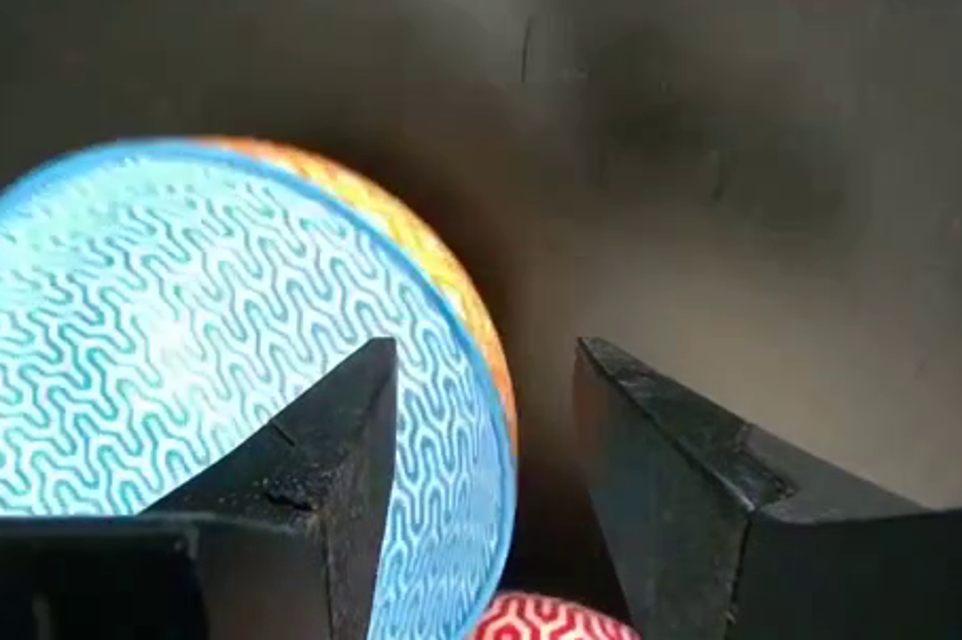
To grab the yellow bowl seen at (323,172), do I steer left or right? Left
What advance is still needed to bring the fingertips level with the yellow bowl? 29 mm
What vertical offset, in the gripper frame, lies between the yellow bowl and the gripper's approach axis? 26 mm up
